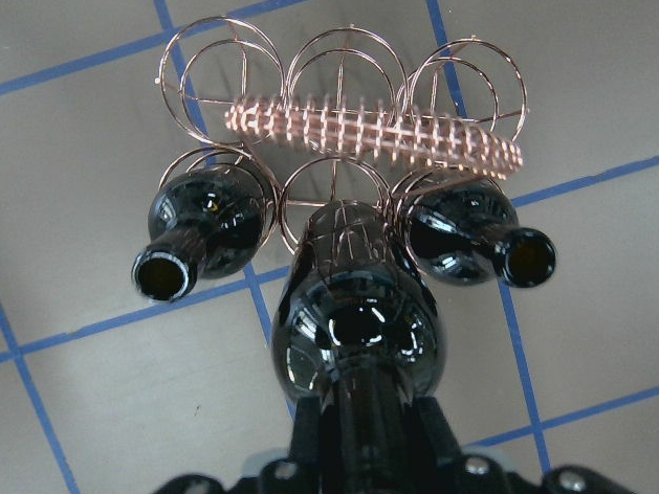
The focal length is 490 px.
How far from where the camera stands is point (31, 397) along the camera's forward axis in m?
0.487

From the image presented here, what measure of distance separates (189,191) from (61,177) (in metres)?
0.233

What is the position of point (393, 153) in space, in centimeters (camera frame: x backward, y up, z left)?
(-14.8, 2.9, -1.9)

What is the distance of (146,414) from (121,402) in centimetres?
2.8

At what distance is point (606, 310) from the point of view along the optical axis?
0.497 metres

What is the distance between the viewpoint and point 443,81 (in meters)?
0.456

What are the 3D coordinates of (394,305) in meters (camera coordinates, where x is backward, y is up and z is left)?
(-0.174, -0.021, -0.023)

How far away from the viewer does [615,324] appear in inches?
19.69

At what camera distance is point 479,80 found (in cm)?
45.8

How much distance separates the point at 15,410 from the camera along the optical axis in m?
0.488

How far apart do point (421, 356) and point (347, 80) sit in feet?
1.117

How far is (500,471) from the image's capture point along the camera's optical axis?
4.34 inches

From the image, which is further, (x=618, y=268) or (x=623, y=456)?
(x=623, y=456)

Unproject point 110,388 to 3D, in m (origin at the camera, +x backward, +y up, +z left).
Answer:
(-0.489, -0.143, 0.220)

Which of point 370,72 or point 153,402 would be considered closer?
point 370,72

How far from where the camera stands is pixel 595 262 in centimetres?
48.9

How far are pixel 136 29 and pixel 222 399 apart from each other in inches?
14.23

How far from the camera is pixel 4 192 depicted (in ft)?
1.495

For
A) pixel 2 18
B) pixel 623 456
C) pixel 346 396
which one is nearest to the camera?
pixel 346 396

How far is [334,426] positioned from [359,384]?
16 millimetres

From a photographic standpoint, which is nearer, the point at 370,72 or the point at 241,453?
the point at 370,72

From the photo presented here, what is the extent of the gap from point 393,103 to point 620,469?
461 millimetres

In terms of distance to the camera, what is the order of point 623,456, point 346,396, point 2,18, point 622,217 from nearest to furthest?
point 346,396
point 2,18
point 622,217
point 623,456
